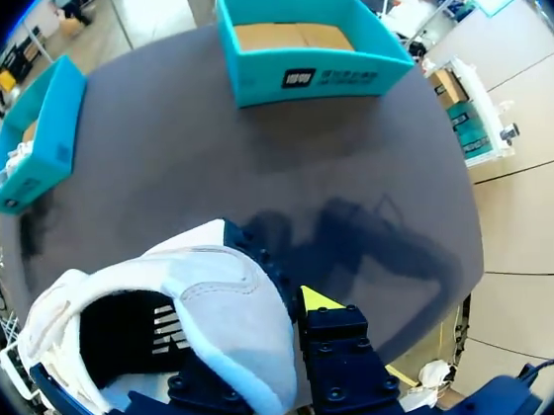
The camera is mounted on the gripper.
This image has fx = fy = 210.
Compute the norm of the vector from the empty teal shoebox located at (311, 51) to pixel (269, 137).
172mm.
Distance of pixel (163, 220) from the lens?
317mm.
Distance from pixel (163, 220) to pixel (283, 261)?
216mm.
Give me the depth of pixel (444, 310).
386mm.
Calculate the distance from pixel (444, 310) to pixel (426, 139).
484mm.
